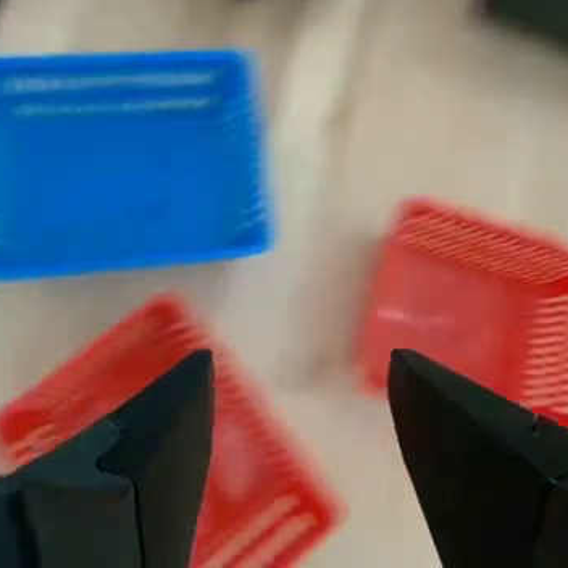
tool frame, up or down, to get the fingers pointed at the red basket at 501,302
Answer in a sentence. In the gripper's own frame, pointing straight at the red basket at 501,302 requires the gripper to move down.
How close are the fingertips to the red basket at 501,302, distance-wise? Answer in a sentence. Right now, the red basket at 501,302 is 30.1 cm from the gripper tips.
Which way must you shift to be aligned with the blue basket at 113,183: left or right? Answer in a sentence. To grasp the blue basket at 113,183, the jaws have to slide left.
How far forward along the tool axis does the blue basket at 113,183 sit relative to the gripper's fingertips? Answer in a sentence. To be level with the blue basket at 113,183, the gripper must still advance 22.9 cm.
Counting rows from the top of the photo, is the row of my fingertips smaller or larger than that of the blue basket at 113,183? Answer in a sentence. The row number is larger for the fingertips.
